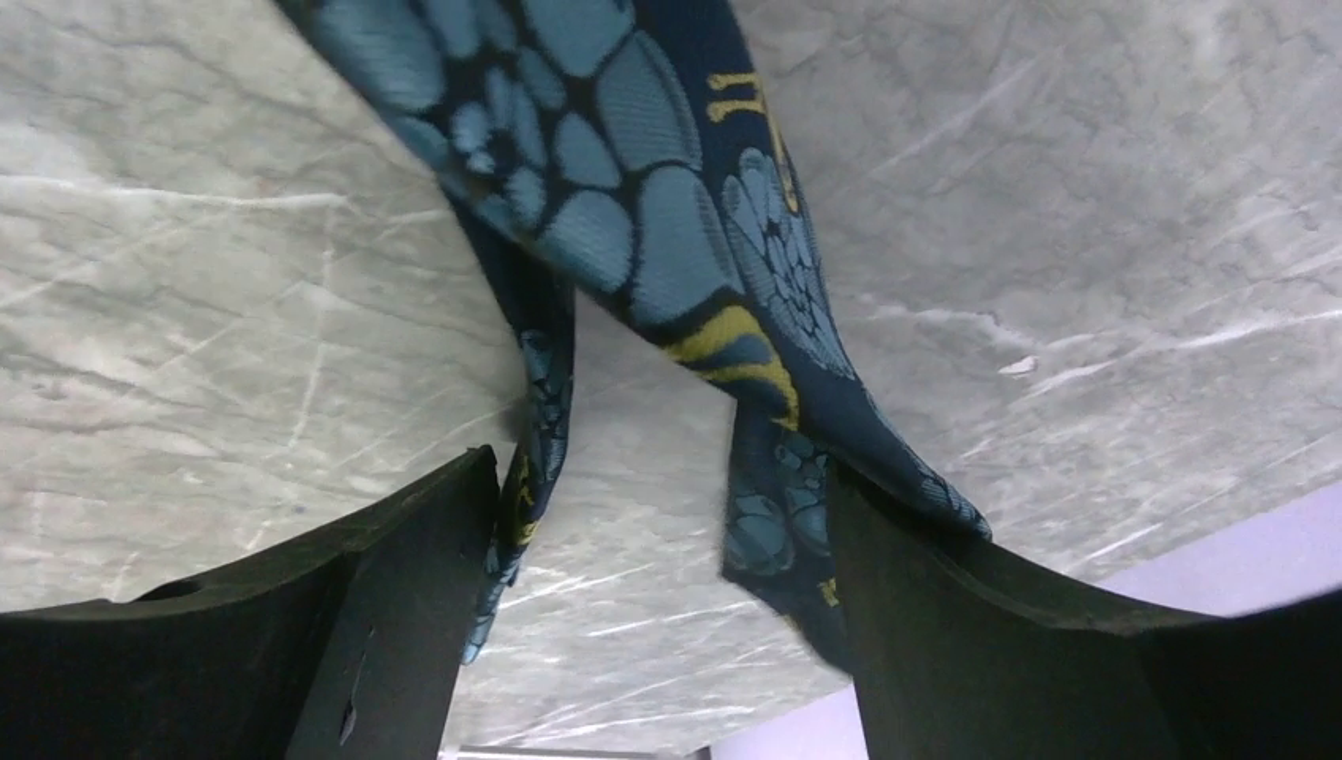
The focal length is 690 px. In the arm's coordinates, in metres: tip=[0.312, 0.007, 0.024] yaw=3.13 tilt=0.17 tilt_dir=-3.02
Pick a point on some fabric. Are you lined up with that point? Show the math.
Fabric: at (687, 230)
Going straight down, the gripper lands at: (647, 406)
Error right in the picture ≈ 0.004 m
Error up in the picture ≈ 0.072 m
Picture right, in the arm's axes = (cos(yaw), sin(yaw)) = (cos(3.13), sin(3.13)) = (-1.000, 0.012)
Picture up, in the arm's axes = (-sin(yaw), cos(yaw)) = (-0.012, -1.000)
Move = error right · picture right + error up · picture up = 0.004 · (-1.000, 0.012) + 0.072 · (-0.012, -1.000) = (-0.005, -0.072) m
Goal = tip + move = (0.312, 0.007) + (-0.005, -0.072) = (0.307, -0.065) m
Distance to move = √((-0.005)² + (-0.072)²) = 0.072 m
Lined up (within 0.02 m)? 0.072 ≥ 0.02, so no
